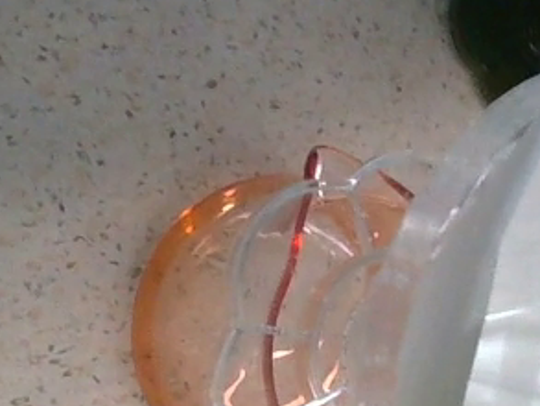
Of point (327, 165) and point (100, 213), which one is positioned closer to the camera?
point (100, 213)

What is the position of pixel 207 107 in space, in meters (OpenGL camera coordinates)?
(-0.021, 0.033, -0.257)

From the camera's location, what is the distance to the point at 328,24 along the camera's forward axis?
0.909 feet

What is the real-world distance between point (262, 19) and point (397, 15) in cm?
5.8

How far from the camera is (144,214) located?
24.6cm

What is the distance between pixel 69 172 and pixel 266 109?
0.073 m

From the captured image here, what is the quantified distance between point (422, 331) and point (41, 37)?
0.191m

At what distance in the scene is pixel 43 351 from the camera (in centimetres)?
23.1

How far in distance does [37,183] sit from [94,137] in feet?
0.077

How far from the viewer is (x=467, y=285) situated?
83 mm

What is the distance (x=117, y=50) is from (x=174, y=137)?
0.033 m

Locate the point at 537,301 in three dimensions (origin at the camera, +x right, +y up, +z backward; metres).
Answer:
(0.058, -0.021, -0.150)

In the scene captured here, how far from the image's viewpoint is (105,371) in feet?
0.778

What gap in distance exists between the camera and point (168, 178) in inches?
9.84

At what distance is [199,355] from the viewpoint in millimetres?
248

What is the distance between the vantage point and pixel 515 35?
0.955 feet

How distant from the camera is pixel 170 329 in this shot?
24.5 centimetres

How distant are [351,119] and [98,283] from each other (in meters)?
0.112

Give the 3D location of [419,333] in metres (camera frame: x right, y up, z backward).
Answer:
(0.018, -0.016, -0.085)
